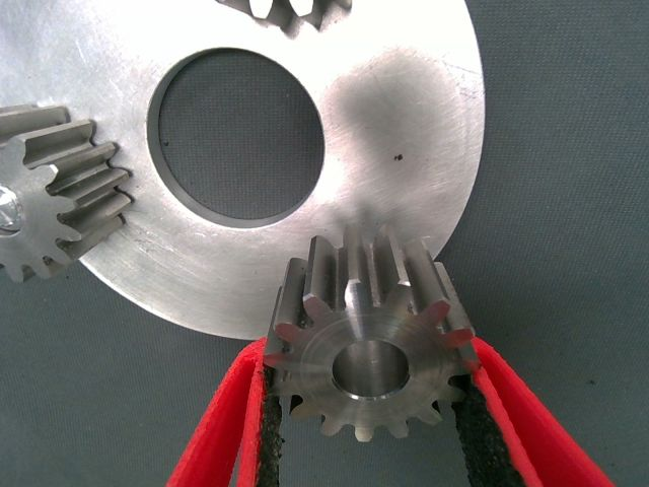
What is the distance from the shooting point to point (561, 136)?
0.110 m

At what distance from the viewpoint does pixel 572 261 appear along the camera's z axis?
5.00 inches

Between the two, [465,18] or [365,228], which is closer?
[465,18]

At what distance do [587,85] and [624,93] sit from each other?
0.010m

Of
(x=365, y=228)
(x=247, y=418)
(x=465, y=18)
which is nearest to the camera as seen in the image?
(x=247, y=418)

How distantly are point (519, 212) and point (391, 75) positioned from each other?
0.058m

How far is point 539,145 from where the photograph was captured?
11.1 cm

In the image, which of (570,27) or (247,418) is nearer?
(247,418)

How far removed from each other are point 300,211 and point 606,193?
0.304 feet

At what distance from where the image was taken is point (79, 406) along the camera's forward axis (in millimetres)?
170

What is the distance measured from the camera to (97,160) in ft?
0.340

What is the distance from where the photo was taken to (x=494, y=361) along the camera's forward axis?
77 millimetres

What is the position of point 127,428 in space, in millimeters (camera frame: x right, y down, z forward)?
(-90, 80, 174)

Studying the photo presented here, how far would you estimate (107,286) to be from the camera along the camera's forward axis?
14.1cm

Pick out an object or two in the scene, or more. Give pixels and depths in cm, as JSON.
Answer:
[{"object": "gear", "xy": [370, 333], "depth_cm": 7.4}]

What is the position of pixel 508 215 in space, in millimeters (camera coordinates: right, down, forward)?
(56, -11, 121)

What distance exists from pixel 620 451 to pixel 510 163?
0.460 feet

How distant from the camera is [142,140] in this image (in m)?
0.108
